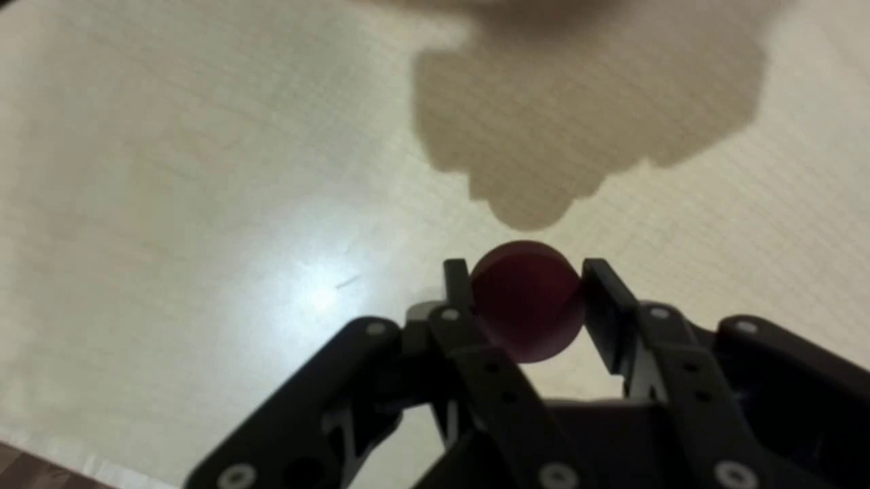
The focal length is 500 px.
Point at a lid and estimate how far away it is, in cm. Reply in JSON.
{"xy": [525, 298], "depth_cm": 16.4}
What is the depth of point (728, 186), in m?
0.23
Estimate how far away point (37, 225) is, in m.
0.22
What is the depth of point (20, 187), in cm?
21.7
